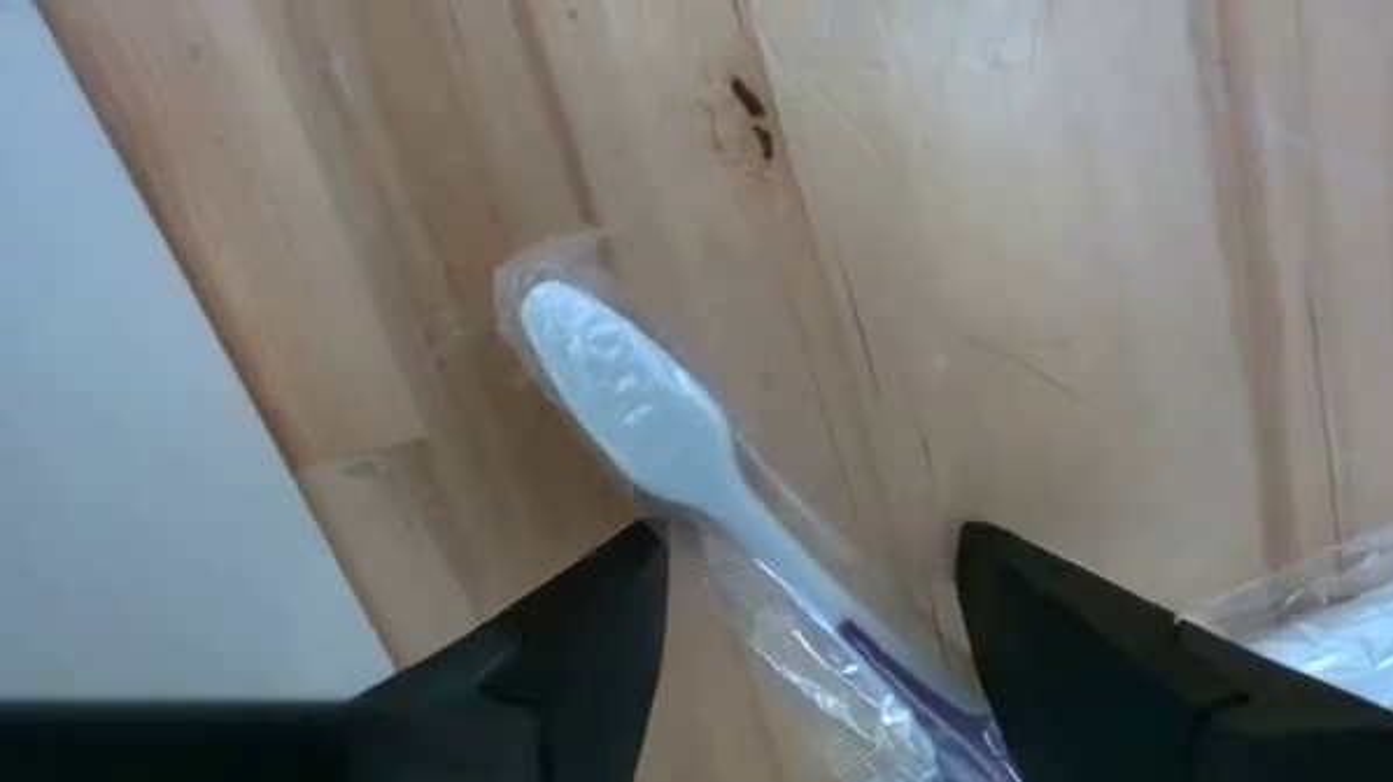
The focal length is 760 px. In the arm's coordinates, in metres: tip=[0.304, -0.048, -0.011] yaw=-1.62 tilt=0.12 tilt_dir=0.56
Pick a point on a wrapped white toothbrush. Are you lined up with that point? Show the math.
Wrapped white toothbrush: pixel (676, 468)
Spot straight below the gripper: (818, 551)
Gap right in the image ≈ -0.021 m
Gap up in the image ≈ 0.013 m
Image right, in the arm's axes = (cos(yaw), sin(yaw)) = (cos(-1.62), sin(-1.62)) = (-0.049, -0.999)
Image up, in the arm's axes = (-sin(yaw), cos(yaw)) = (0.999, -0.049)
Move = gap right × image right + gap up × image up = -0.021 × (-0.049, -0.999) + 0.013 × (0.999, -0.049) = (0.014, 0.020) m
New position = tip + move = (0.304, -0.048) + (0.014, 0.020) = (0.318, -0.028) m
Distance to move = √(0.014² + 0.020²) = 0.024 m
Lined up (within 0.02 m)? 0.024 ≥ 0.02, so no
